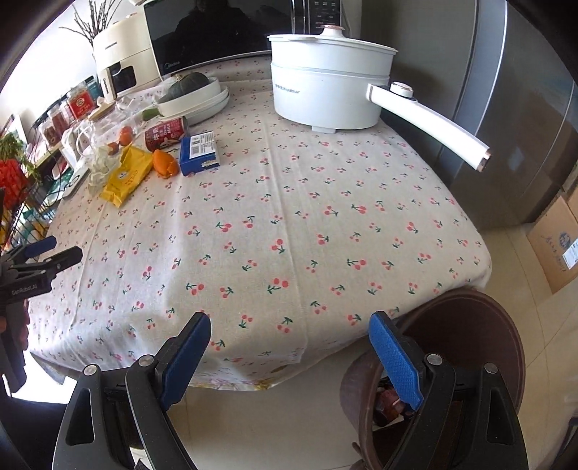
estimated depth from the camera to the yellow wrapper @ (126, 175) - 30.1 centimeters
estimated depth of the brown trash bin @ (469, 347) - 24.6 centimeters
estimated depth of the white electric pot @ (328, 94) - 27.8 centimeters
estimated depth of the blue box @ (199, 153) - 27.9 centimeters
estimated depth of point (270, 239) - 22.1 centimeters
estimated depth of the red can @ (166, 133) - 32.5 centimeters
